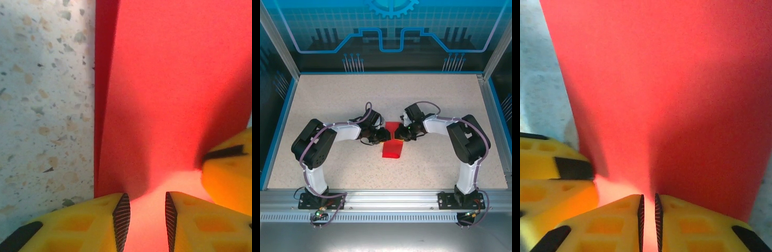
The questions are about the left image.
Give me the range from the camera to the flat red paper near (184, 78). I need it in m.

0.086 metres

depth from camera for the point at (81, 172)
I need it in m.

0.078 metres

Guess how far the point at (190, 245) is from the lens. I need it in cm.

5.1 centimetres

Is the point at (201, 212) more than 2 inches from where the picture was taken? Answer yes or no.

Yes

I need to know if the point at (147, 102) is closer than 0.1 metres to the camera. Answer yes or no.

Yes

